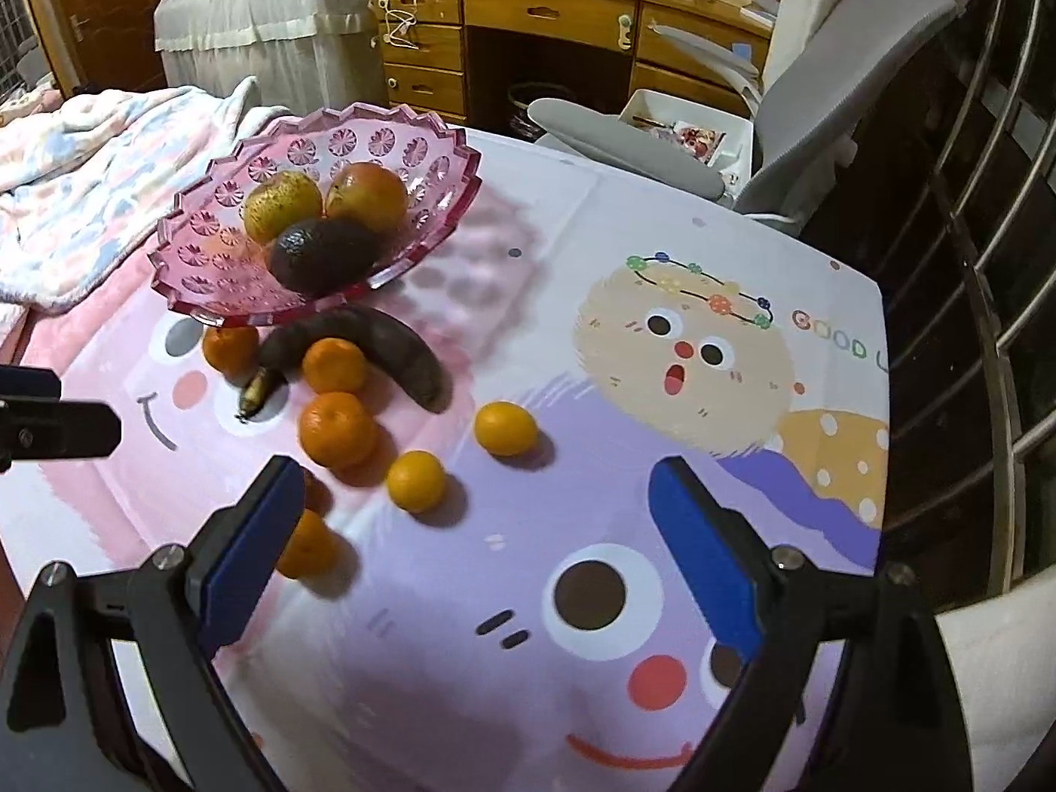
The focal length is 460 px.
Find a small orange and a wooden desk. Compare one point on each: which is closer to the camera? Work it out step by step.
Small orange: pixel (417, 480), depth: about 23.4 cm
Wooden desk: pixel (551, 9), depth: about 94.2 cm
Compare the depths: 23.4 < 94.2
Closer to the camera: small orange
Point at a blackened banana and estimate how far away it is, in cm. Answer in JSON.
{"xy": [393, 352], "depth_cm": 28.8}
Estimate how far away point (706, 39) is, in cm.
79.0
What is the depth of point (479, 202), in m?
0.412
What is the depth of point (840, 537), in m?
0.209
